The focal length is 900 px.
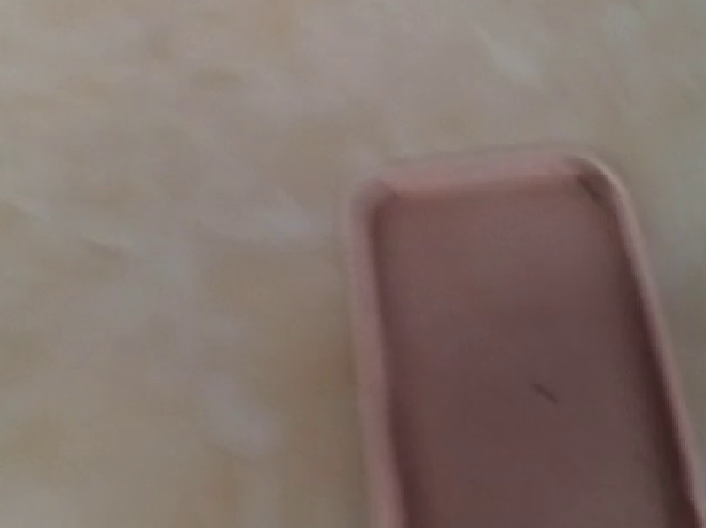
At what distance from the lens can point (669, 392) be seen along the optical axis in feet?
0.734

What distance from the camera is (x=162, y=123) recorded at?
27.2 cm

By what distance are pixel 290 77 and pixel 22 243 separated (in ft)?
0.315

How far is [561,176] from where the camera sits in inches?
10.00

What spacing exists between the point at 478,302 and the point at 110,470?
0.105 m

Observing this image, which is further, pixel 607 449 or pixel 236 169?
pixel 236 169

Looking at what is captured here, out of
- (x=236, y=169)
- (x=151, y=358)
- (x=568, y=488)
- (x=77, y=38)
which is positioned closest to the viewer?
(x=568, y=488)

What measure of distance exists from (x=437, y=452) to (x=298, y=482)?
35 millimetres

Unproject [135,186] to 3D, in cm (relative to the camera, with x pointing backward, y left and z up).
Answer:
(-26.2, 6.4, 2.3)

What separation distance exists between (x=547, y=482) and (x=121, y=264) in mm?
130

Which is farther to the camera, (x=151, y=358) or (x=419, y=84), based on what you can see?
(x=419, y=84)

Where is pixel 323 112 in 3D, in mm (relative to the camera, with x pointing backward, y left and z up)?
(-269, 9, 46)

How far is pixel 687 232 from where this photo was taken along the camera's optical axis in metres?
0.243

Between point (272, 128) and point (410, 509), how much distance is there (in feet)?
0.390

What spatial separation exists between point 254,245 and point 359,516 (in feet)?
0.264

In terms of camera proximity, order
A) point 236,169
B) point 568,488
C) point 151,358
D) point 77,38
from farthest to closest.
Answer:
point 77,38, point 236,169, point 151,358, point 568,488

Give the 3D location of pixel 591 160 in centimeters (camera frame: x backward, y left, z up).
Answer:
(-25.5, -6.9, 2.9)

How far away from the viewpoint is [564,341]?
233 mm

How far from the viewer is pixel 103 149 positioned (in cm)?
26.9

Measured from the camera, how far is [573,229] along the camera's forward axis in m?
0.246

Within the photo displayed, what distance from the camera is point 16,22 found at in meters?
0.296

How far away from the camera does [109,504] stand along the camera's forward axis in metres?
0.222

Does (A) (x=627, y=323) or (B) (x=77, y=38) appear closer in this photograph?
(A) (x=627, y=323)
